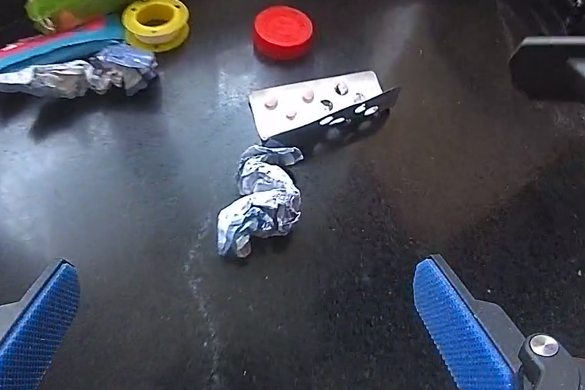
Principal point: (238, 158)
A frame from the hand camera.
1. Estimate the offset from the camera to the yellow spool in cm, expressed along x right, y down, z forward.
(-7.6, -10.9, 35.4)
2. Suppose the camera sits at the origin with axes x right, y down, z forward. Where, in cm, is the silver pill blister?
(5.9, -2.5, 30.9)
